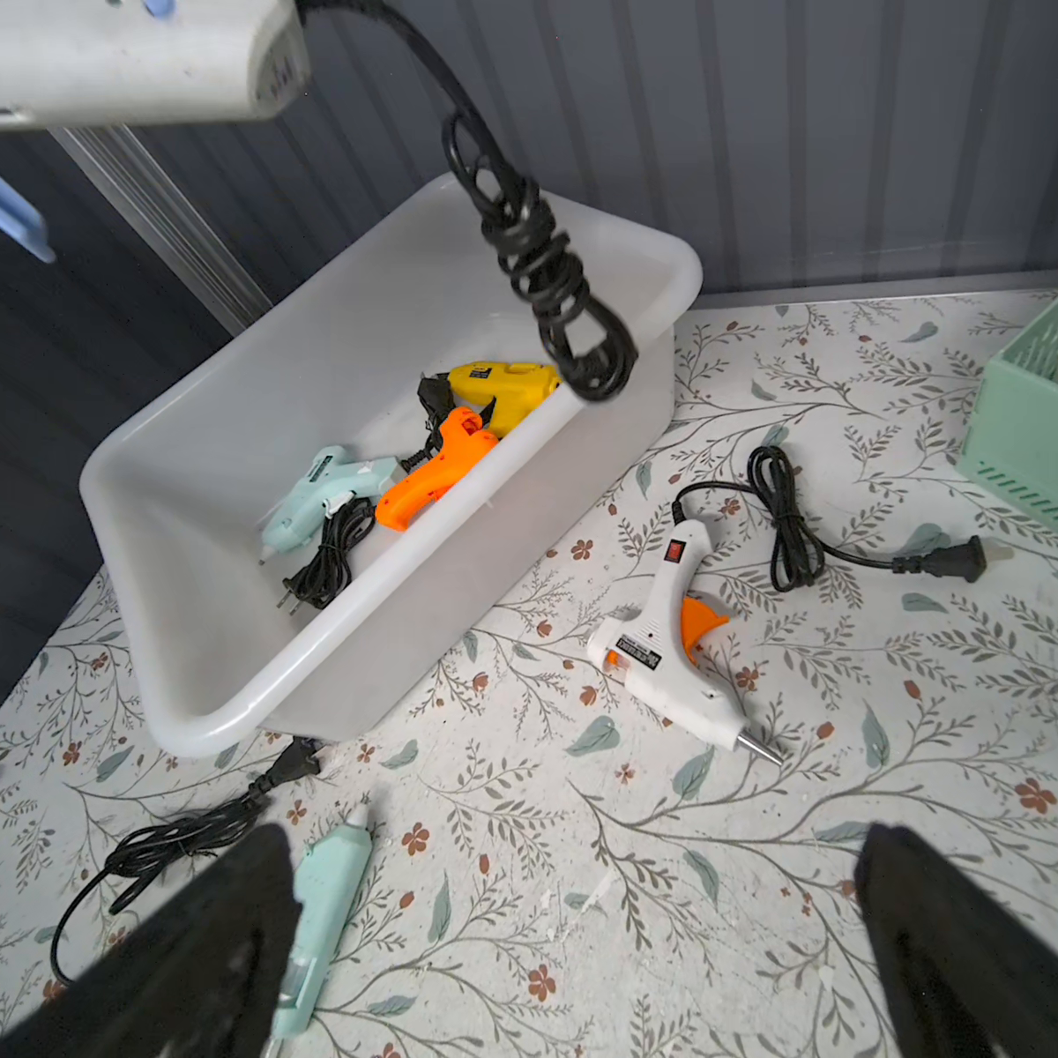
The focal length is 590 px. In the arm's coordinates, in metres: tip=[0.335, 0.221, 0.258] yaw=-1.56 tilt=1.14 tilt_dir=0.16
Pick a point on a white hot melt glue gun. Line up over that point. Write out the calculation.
White hot melt glue gun: pixel (639, 648)
Spot straight below the gripper: (747, 960)
Offset right in the image ≈ -0.039 m
Offset up in the image ≈ 0.142 m
Image right, in the arm's axes = (cos(yaw), sin(yaw)) = (cos(-1.56), sin(-1.56)) = (0.011, -1.000)
Image up, in the arm's axes = (-sin(yaw), cos(yaw)) = (1.000, 0.011)
Move = offset right * image right + offset up * image up = -0.039 * (0.011, -1.000) + 0.142 * (1.000, 0.011) = (0.142, 0.041) m
Goal = tip + move = (0.335, 0.221) + (0.142, 0.041) = (0.477, 0.262) m
Length of the move = sqrt(0.142^2 + 0.041^2) = 0.148 m
Lined up before moving (within 0.02 m)? 0.148 >= 0.02, so no
